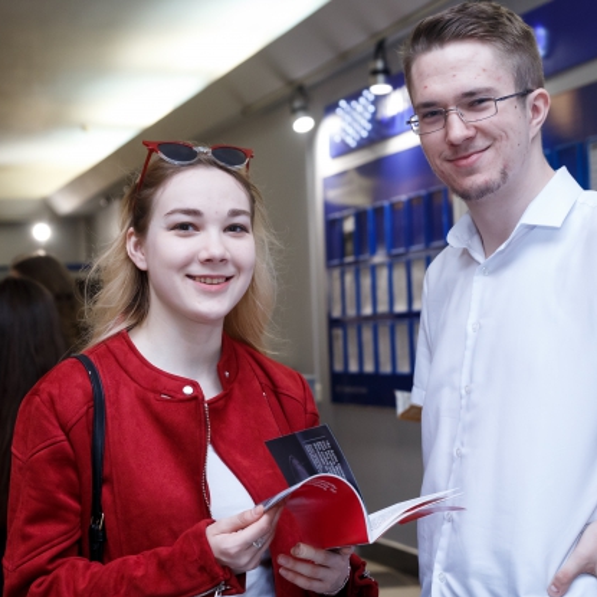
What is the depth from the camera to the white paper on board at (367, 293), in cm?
788.7
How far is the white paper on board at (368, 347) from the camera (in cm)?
783.6
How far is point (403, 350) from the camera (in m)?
7.33
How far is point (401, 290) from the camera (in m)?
7.38
